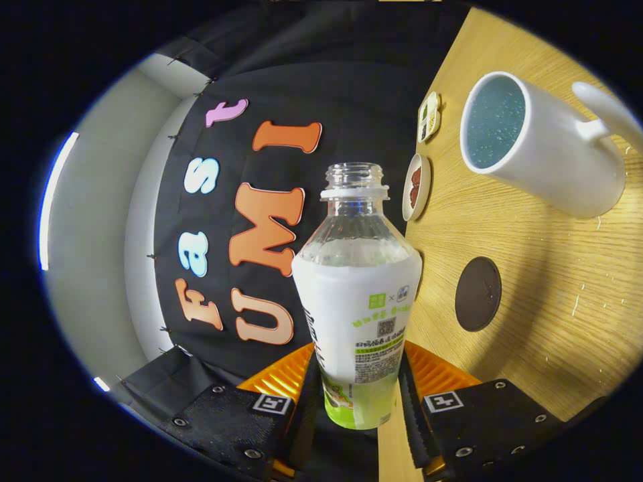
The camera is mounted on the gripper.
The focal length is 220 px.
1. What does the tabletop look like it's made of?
It seems to be made of light-coloured wood or a wood-look laminate.
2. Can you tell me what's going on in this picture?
A gripper with orange fingers holds an open plastic bottle near a wood-look table with a white mug on it, with colourful letters on a black cloth behind.
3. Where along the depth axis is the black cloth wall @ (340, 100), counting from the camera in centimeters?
Roughly 73.7 centimetres
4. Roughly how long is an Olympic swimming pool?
50 metres
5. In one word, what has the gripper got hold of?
Bottle
